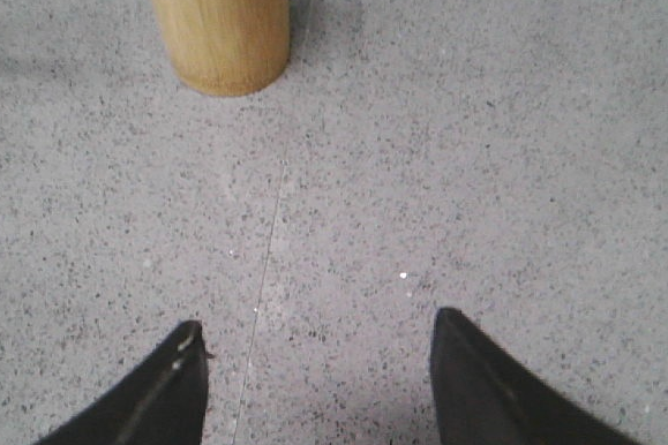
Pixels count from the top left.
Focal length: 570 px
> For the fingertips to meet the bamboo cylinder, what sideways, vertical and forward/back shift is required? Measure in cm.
From the current fingertip position, the bamboo cylinder is reached by moving 5.6 cm to the left, 6.0 cm up and 21.5 cm forward.
